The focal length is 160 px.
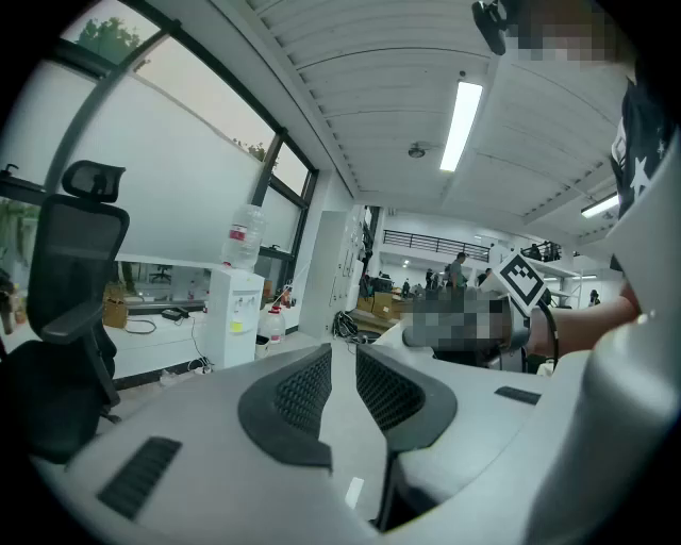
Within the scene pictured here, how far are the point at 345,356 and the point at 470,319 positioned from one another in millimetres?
2051

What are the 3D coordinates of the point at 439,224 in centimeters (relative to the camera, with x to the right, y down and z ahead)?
(383.4, -183.9, 563.2)

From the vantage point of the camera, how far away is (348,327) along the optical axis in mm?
2515

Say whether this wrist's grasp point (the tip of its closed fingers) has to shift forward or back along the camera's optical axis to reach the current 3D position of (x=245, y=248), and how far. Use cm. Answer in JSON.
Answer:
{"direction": "forward", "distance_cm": 92.3}

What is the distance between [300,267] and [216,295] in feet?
4.849

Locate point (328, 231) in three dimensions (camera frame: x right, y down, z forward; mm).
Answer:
(-211, -584, 2340)

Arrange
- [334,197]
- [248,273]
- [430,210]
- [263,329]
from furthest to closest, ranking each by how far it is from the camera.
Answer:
1. [430,210]
2. [334,197]
3. [263,329]
4. [248,273]

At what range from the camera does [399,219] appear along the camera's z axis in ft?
20.014

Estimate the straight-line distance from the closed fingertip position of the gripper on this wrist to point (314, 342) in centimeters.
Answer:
225.0

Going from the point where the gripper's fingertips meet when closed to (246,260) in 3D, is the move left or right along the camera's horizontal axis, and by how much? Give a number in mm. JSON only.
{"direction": "left", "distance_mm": 702}

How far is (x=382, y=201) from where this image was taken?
342.1 cm

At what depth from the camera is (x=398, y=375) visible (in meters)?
0.067

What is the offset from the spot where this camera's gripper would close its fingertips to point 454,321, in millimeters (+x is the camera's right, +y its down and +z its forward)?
(117, 4, 43)

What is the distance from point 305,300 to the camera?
7.649 feet

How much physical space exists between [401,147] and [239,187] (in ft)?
7.383

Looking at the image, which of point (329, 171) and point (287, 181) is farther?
point (329, 171)

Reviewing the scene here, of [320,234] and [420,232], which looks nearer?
[320,234]

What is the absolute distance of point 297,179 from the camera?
2.276m

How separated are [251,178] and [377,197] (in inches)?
107.80

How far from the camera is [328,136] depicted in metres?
1.925

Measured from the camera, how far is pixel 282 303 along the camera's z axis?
82.31 inches

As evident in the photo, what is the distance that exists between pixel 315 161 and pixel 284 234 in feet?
4.400

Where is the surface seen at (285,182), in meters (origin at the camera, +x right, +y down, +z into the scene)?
(-0.807, -1.257, 2.050)

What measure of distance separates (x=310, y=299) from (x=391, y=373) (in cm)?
233.2

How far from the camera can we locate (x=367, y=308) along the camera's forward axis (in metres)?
3.417

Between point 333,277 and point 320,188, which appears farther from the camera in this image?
point 320,188

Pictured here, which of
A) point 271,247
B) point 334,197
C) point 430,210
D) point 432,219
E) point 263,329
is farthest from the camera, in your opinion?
point 432,219
